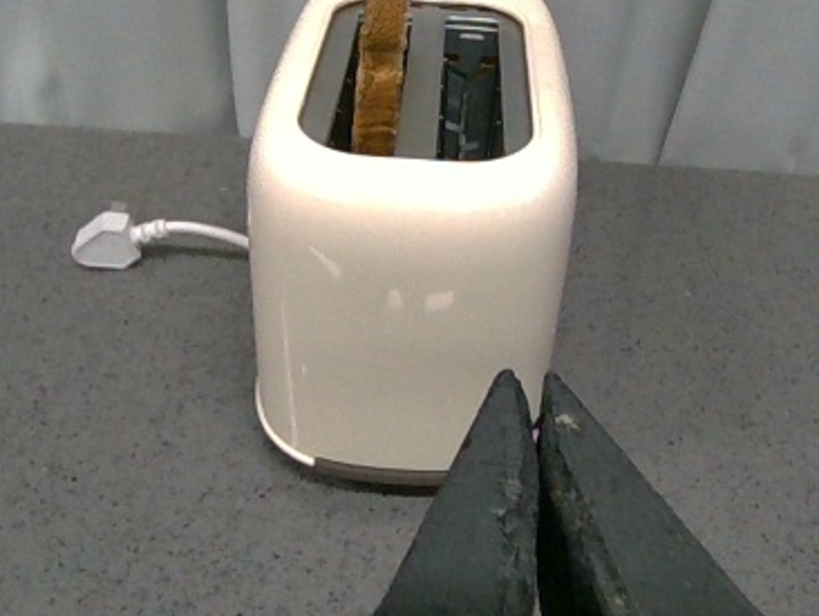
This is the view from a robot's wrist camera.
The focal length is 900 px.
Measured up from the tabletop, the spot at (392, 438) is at 4 centimetres.
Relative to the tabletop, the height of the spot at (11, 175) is 0 centimetres.
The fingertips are 25 centimetres off the tabletop.
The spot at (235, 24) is 9 centimetres above the tabletop.
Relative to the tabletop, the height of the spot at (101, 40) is 7 centimetres.
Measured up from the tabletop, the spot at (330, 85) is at 16 centimetres.
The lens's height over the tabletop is 33 centimetres.
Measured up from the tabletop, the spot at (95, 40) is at 7 centimetres.
